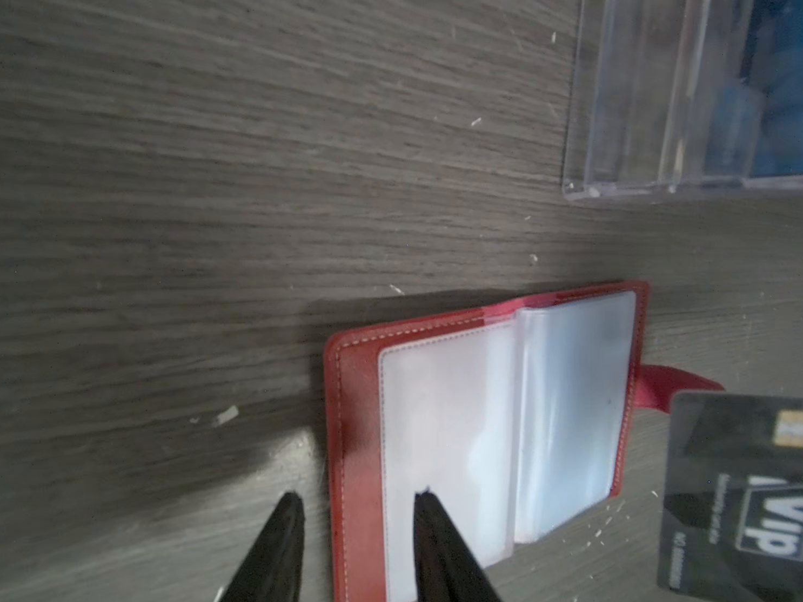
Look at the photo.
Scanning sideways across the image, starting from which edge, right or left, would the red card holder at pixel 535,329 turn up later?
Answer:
Left.
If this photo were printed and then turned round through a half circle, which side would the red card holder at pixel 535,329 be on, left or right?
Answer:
Left.
